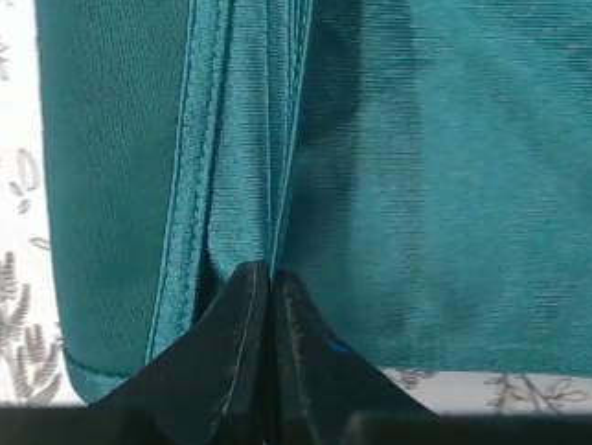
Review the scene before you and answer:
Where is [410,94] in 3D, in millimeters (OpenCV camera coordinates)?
(26, -29, 166)

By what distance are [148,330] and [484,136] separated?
0.294 ft

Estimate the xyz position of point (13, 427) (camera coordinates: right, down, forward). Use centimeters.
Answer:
(-1.3, 0.9, 3.3)

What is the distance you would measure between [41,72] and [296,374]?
0.365ft

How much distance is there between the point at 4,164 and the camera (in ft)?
0.639

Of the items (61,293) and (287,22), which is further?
(61,293)

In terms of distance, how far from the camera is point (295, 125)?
0.157 metres

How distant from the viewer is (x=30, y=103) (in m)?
0.189

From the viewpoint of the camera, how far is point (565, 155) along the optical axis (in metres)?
0.164

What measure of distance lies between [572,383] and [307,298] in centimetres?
9.3

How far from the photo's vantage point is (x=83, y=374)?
175 millimetres

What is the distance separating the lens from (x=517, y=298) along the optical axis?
173mm

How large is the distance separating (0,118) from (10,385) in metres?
0.079

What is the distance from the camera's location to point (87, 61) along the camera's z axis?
0.161m

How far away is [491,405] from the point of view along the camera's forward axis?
0.611ft

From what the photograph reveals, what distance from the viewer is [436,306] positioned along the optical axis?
0.579 ft

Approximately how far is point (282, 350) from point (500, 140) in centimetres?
8.9

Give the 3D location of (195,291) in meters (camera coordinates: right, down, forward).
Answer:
(-0.023, 0.015, 0.164)

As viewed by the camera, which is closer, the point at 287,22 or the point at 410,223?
the point at 287,22

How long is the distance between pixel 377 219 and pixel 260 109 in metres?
0.040
